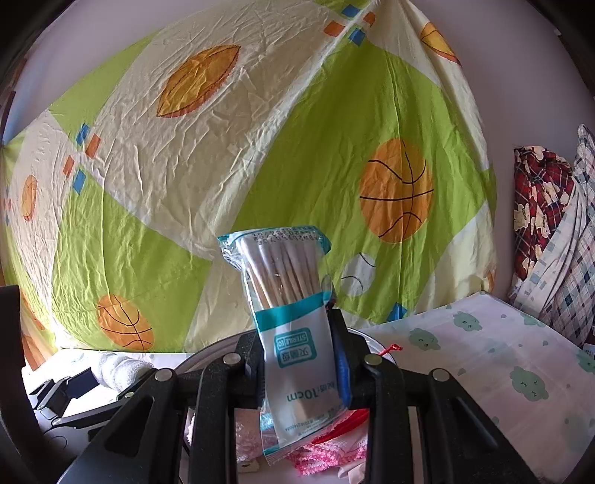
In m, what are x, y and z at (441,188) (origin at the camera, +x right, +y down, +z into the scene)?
(0.240, -0.116, 0.322)

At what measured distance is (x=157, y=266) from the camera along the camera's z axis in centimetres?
31.8

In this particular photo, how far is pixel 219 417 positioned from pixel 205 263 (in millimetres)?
312

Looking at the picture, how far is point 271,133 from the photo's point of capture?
286 mm

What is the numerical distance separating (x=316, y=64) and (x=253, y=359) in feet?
1.262

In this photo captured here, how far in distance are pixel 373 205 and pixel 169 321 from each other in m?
0.408

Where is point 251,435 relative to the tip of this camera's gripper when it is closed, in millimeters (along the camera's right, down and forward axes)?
(-41, 112, 14)

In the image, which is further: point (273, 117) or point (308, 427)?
point (273, 117)

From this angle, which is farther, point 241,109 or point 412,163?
point 412,163

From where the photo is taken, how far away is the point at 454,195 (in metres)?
0.318

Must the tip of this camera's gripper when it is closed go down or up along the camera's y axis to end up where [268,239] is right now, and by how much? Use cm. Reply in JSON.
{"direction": "up", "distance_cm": 4.4}

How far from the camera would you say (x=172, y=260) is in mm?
320

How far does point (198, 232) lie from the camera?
31.4cm

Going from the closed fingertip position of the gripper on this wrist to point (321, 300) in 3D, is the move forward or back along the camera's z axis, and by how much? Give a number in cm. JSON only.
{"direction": "back", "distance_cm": 2.9}

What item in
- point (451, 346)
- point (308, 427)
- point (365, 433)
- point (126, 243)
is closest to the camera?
point (308, 427)

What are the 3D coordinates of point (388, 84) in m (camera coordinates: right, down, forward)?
(0.149, -0.290, 0.283)

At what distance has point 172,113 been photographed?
0.262m

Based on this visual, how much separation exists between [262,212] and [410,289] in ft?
0.923

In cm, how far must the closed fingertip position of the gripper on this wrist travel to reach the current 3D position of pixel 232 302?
26.9

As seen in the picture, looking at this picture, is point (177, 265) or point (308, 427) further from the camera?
point (177, 265)

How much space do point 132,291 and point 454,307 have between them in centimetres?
59.0

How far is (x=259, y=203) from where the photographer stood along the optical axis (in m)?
0.319

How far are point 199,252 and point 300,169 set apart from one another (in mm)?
194

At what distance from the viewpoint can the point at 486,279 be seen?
1.102ft

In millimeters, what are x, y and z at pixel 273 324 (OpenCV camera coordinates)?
(-11, 28, 91)

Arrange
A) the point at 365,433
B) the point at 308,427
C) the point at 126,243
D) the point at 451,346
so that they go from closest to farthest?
1. the point at 308,427
2. the point at 365,433
3. the point at 451,346
4. the point at 126,243

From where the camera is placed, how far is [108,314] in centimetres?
32.9
